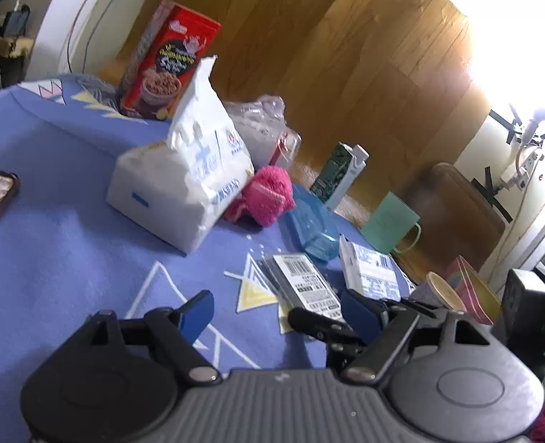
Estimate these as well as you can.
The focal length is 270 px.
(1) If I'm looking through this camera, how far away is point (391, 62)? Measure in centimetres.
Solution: 39.9 cm.
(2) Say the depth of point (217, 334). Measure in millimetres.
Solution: 152 mm.
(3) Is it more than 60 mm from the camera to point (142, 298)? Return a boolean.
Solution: True
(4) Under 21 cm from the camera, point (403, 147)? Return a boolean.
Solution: False
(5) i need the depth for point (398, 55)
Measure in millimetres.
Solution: 389 mm.
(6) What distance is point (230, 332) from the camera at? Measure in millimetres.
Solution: 158 mm.
